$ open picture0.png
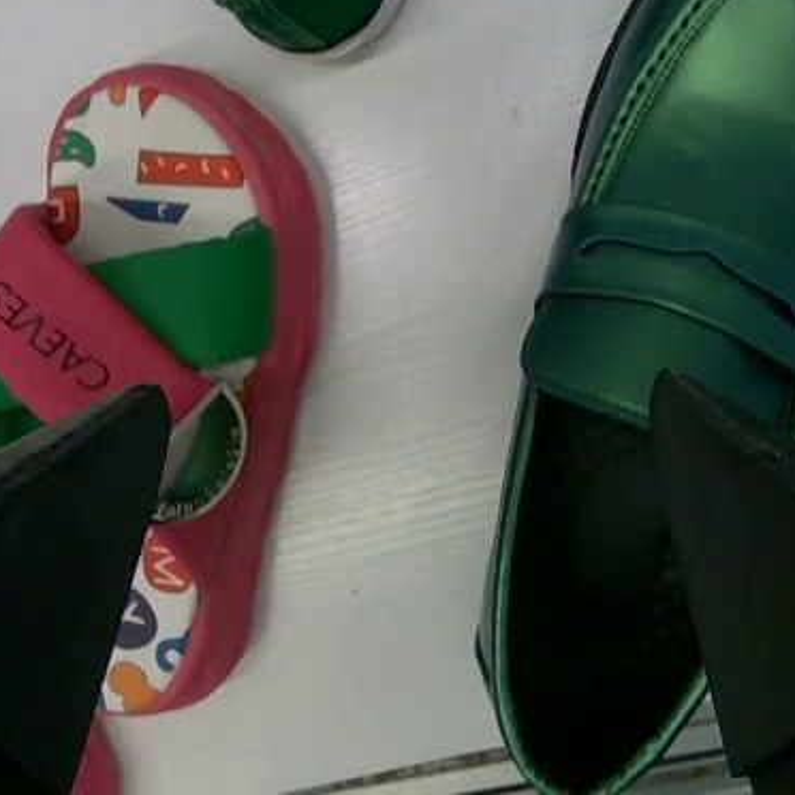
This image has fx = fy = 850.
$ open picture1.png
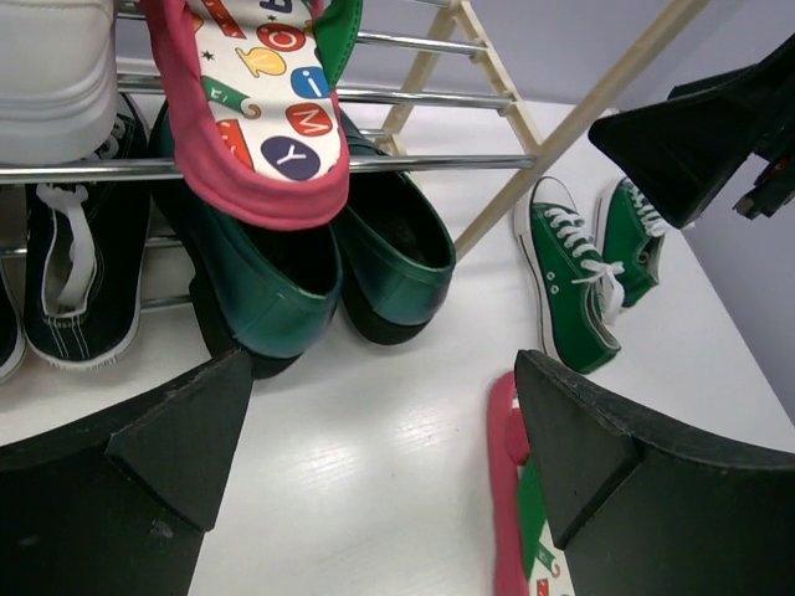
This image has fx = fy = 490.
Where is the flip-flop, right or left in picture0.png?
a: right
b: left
b

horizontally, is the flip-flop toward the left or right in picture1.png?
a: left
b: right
a

